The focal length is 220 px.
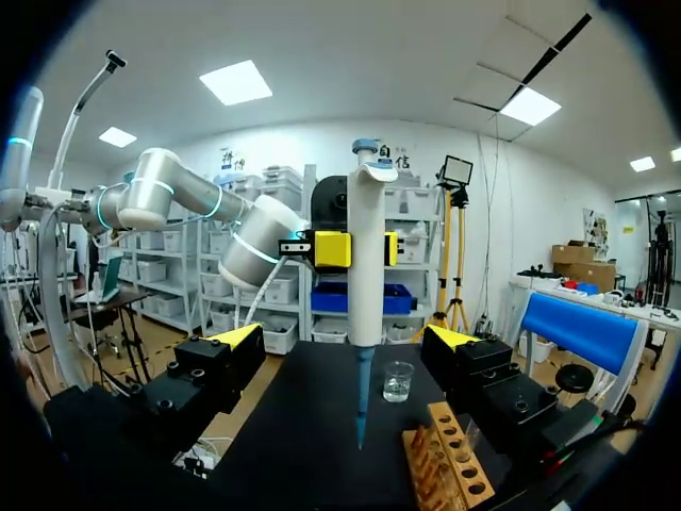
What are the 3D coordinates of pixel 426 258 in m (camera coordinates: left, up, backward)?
(-0.846, -0.098, -2.241)

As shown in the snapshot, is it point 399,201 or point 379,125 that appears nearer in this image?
point 399,201

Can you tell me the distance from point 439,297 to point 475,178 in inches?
63.12

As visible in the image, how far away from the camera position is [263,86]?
166.3 centimetres

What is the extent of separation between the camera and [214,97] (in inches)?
67.32

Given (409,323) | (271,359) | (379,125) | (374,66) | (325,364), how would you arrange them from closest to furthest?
(325,364) < (374,66) < (271,359) < (409,323) < (379,125)

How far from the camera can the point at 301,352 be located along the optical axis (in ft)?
2.151

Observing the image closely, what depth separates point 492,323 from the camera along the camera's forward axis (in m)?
2.286

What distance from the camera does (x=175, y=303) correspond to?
2.180 m

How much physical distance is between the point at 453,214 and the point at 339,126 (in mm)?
1678

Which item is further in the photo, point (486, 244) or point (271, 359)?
point (486, 244)

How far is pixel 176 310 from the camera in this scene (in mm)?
2184

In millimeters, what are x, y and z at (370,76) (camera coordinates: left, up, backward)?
(-237, 1592, -1615)

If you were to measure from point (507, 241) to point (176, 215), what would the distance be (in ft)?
12.958

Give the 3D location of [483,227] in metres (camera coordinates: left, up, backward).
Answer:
(-1.642, 0.255, -2.296)

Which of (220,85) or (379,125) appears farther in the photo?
(379,125)

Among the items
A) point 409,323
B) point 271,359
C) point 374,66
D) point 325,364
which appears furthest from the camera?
point 409,323

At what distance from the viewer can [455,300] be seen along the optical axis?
6.151ft

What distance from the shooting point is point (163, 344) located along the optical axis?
163.0 centimetres

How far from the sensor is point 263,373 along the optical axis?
62.92 inches

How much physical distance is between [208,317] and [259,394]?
1.277 m

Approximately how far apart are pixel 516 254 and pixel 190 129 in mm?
4690

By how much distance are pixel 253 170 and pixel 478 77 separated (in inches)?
104.77
